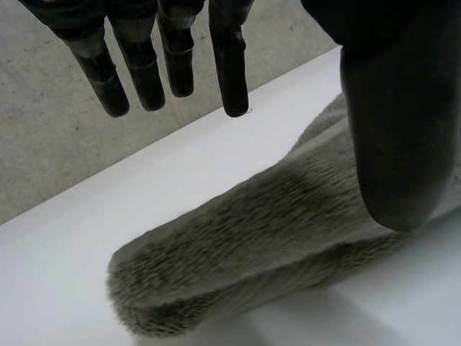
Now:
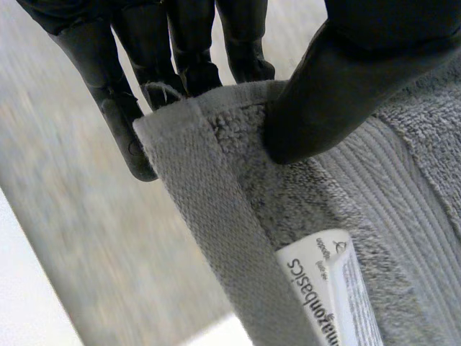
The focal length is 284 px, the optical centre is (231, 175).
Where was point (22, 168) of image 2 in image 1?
out of view
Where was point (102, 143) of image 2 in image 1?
out of view
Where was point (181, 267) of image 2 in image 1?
out of view
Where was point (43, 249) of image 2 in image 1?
out of view
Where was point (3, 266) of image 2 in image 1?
out of view
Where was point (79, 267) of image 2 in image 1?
out of view
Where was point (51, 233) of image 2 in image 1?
out of view
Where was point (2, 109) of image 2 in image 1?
out of view
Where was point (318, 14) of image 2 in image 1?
out of view
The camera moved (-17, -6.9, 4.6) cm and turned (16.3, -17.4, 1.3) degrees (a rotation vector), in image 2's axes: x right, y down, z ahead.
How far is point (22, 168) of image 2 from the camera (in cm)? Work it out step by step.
Same point in image 1: out of view, so can't triangulate
Depth by eye ≈ 51.6 cm
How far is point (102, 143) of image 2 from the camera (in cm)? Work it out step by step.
Same point in image 1: out of view, so can't triangulate
Depth by eye ≈ 54.9 cm
